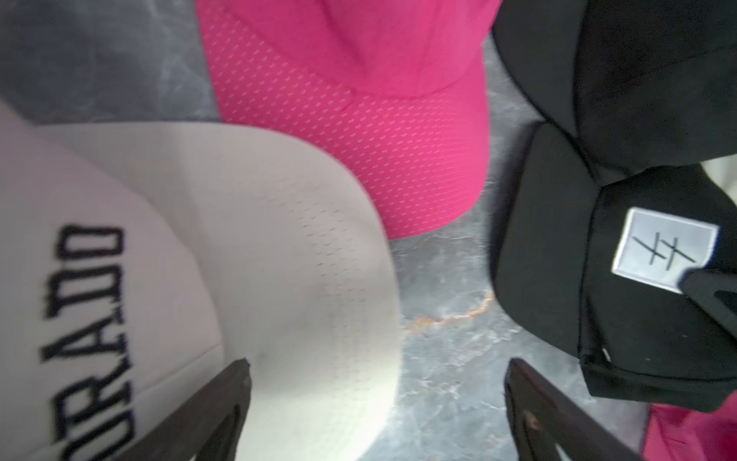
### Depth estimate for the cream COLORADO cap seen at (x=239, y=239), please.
4.2 in.

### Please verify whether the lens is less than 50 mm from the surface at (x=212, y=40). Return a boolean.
False

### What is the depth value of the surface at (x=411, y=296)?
6.6 in.

